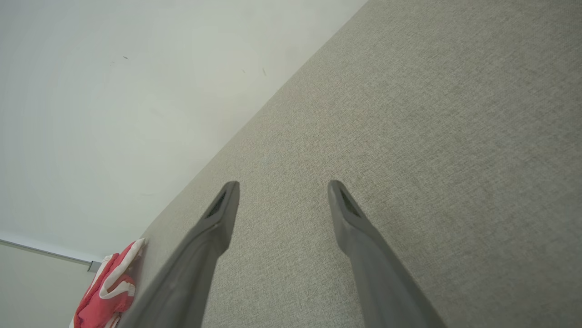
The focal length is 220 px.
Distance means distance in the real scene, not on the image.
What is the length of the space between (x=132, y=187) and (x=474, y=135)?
84.6 centimetres

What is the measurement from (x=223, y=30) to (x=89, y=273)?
108.3 centimetres

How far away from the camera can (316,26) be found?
476 millimetres

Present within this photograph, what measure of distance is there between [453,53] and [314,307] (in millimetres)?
217

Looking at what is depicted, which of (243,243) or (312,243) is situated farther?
(243,243)

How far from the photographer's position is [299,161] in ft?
0.76

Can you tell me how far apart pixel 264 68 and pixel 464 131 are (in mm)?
463

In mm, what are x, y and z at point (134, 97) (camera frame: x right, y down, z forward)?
(-369, -155, 524)

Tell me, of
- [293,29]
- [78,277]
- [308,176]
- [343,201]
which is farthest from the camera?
[78,277]

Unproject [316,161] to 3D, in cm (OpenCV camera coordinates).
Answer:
(2.6, -0.2, 21.3)

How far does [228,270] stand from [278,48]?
45.4cm

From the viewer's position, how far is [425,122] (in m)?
0.16

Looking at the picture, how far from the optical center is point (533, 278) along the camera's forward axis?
0.10 m

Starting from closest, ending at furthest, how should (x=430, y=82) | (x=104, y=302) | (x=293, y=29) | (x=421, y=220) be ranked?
(x=421, y=220) → (x=430, y=82) → (x=104, y=302) → (x=293, y=29)

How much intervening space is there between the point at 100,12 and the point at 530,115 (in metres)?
0.64

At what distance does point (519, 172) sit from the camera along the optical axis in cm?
11.3

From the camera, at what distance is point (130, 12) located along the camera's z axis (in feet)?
1.37

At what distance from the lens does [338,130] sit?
213 mm

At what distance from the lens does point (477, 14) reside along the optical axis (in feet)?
0.56

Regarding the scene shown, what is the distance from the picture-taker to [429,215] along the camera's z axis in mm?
132

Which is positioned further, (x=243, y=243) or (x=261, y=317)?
(x=243, y=243)

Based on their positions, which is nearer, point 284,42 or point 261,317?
point 261,317

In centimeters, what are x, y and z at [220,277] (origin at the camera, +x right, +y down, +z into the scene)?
(-7.3, 12.0, 23.3)
